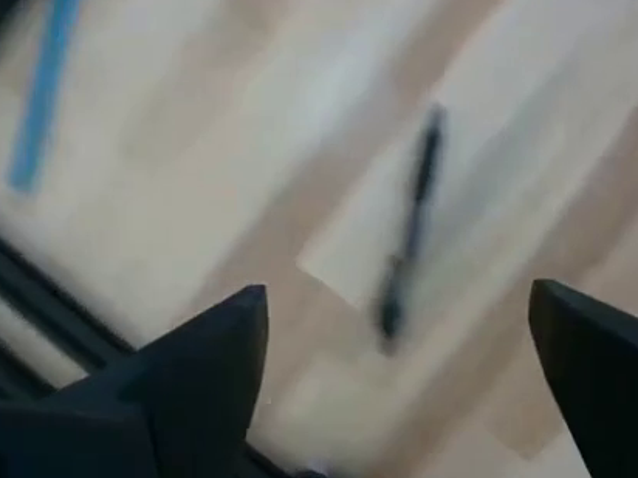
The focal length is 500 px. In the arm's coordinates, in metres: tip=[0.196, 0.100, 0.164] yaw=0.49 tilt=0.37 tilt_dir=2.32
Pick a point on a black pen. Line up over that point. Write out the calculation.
Black pen: at (409, 228)
Where the gripper would land: (400, 252)
Gap right in the picture ≈ 0.005 m
Gap up in the picture ≈ 0.014 m
Picture right, in the arm's axes = (cos(yaw), sin(yaw)) = (cos(0.49), sin(0.49)) = (0.882, 0.471)
Picture up, in the arm's axes = (-sin(yaw), cos(yaw)) = (-0.471, 0.882)
Move = gap right × picture right + gap up × picture up = 0.005 × (0.882, 0.471) + 0.014 × (-0.471, 0.882) = (-0.002, 0.015) m
New position = tip + move = (0.196, 0.100) + (-0.002, 0.015) = (0.194, 0.115) m
Distance to move = √((-0.002)² + 0.015²) = 0.015 m
Already lined up (within 0.02 m)? 0.015 < 0.02, so yes
